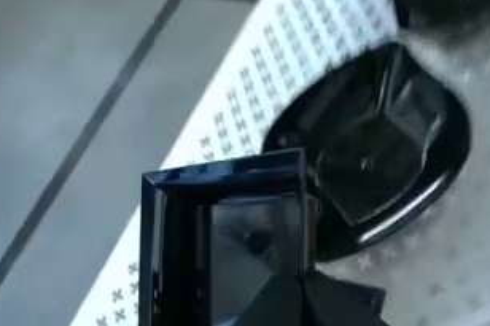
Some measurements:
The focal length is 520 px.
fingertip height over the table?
about 10.4 centimeters
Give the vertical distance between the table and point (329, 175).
about 1.9 centimeters
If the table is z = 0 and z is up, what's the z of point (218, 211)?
about 10.4 centimeters
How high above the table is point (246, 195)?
about 10.8 centimeters
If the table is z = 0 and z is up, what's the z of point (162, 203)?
about 11.3 centimeters
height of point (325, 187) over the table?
about 1.9 centimeters
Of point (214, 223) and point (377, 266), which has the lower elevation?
point (377, 266)
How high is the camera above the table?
about 20.9 centimeters
